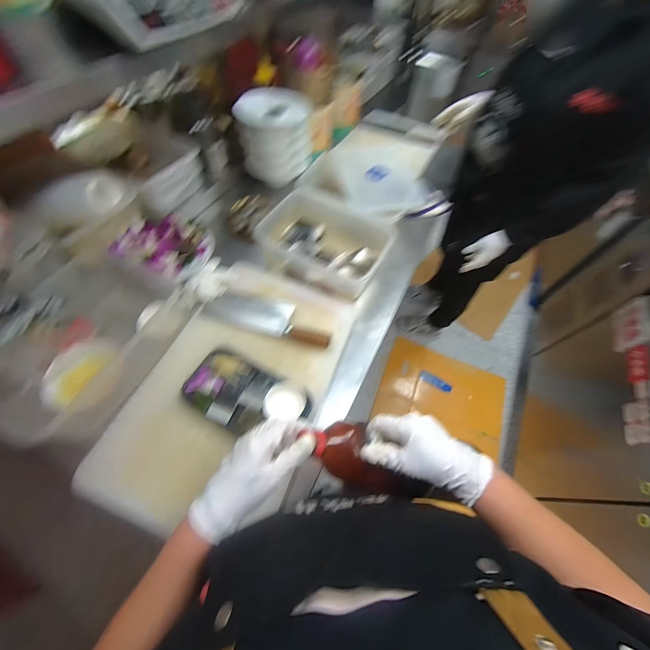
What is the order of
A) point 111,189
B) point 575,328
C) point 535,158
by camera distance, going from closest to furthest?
point 111,189, point 535,158, point 575,328

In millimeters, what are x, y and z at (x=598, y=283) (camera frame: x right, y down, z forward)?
(1197, -182, 1220)

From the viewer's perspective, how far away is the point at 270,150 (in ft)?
2.683

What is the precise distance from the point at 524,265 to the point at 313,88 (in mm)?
1614

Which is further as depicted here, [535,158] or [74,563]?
[74,563]

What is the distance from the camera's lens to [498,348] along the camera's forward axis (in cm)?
151.6

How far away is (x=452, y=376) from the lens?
4.749ft

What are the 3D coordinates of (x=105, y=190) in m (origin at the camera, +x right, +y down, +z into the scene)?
(-0.462, -0.283, 0.586)

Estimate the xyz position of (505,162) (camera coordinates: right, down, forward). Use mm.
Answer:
(501, -450, 772)

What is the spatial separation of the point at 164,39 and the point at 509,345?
69.97 inches

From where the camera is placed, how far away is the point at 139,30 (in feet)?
1.561

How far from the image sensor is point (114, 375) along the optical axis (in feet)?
1.602

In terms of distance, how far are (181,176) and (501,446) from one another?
1.643 metres

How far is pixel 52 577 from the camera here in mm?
862

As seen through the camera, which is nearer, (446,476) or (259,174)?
(446,476)

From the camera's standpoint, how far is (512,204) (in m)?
0.799

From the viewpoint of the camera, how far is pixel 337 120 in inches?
37.83

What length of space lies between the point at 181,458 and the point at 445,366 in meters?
1.314

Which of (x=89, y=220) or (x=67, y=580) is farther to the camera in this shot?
(x=67, y=580)

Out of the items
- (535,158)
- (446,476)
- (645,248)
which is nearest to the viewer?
(446,476)

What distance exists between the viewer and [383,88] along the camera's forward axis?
116.5 cm

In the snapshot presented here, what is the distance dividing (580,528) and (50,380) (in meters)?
1.287

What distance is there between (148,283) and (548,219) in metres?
1.000
